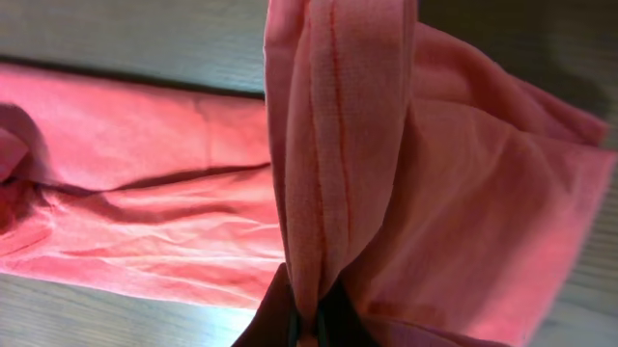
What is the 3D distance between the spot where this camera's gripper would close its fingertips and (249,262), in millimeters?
111

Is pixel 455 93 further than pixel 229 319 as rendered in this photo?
No

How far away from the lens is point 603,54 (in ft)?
0.460

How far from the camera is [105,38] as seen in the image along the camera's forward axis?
167 mm

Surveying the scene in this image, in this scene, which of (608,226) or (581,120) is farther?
(608,226)

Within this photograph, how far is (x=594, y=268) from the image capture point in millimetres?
181

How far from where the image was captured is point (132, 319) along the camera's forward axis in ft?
0.827

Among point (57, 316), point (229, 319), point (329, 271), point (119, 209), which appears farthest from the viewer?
point (57, 316)

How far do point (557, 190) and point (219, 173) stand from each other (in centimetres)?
17.8

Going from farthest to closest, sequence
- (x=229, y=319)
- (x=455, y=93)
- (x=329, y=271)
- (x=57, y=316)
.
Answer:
(x=57, y=316) > (x=229, y=319) > (x=455, y=93) > (x=329, y=271)

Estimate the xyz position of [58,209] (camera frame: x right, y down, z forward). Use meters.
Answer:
(-0.153, 0.023, 0.191)

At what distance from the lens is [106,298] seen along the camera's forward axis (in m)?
0.246

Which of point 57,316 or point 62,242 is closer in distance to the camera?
point 62,242

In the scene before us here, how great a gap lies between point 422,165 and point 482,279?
0.088 metres

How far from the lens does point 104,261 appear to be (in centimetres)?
20.9

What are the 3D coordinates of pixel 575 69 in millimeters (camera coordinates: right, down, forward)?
(125, -48, 144)

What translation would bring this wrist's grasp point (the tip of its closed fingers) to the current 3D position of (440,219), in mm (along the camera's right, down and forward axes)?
(67, -12, 60)

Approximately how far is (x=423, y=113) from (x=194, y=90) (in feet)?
0.392

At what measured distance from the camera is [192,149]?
0.175 meters

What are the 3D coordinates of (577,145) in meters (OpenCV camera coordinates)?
(0.132, -0.013, 0.150)

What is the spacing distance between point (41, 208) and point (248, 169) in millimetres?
135

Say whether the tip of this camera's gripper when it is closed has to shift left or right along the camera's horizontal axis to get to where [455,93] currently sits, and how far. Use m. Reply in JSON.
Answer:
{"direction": "right", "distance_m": 0.069}

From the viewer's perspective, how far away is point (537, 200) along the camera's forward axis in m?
0.159

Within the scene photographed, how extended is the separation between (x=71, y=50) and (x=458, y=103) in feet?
0.673

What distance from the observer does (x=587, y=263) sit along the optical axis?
181mm

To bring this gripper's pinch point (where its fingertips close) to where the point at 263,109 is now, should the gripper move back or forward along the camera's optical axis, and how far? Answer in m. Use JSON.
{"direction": "forward", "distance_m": 0.068}

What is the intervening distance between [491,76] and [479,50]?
0.042ft
